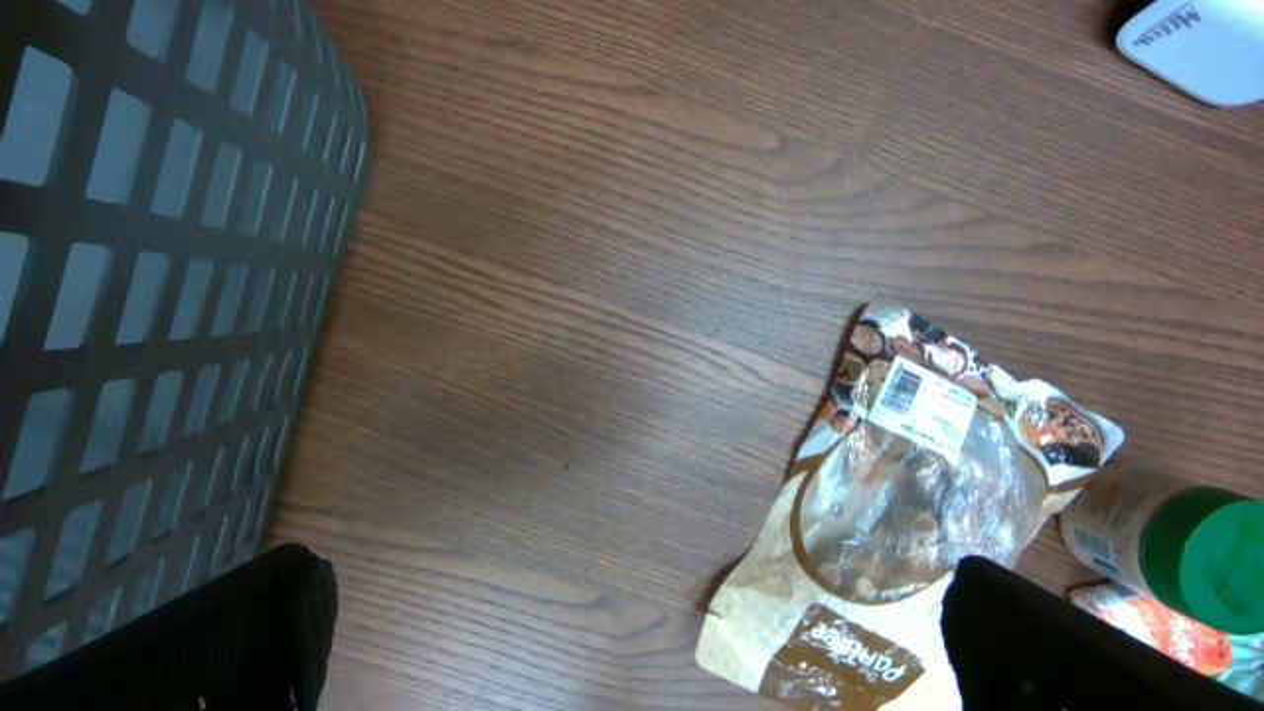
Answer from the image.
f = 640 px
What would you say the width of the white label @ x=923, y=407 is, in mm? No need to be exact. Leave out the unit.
49
